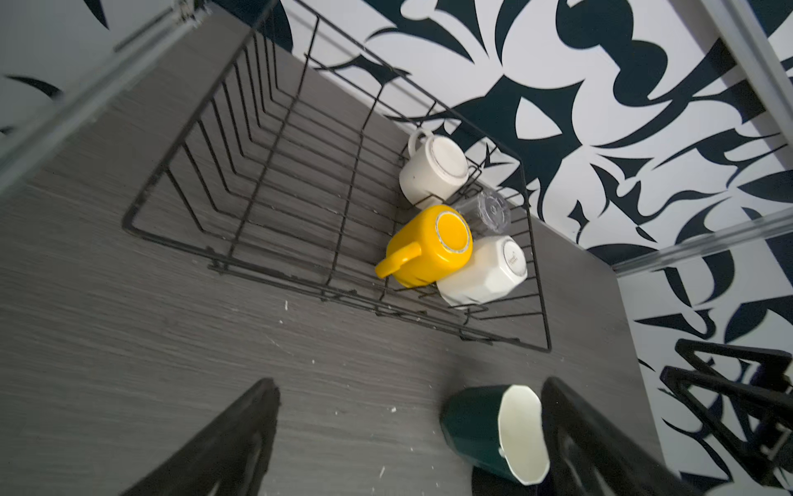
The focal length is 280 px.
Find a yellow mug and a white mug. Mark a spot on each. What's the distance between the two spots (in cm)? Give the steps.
Yellow mug: pixel (428, 250), depth: about 30.6 cm
White mug: pixel (433, 172), depth: about 38.8 cm
Gap in the image plane: about 10.0 cm
Depth gap = 38.8 - 30.6 = 8.2 cm
Total distance = sqrt(gap in the image plane^2 + depth gap^2) = sqrt(10.0^2 + 8.2^2) = 12.9 cm
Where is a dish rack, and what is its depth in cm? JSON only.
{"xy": [271, 191], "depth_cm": 35.3}
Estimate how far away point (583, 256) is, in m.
0.777
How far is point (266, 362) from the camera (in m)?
0.283
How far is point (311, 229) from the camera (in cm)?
36.1
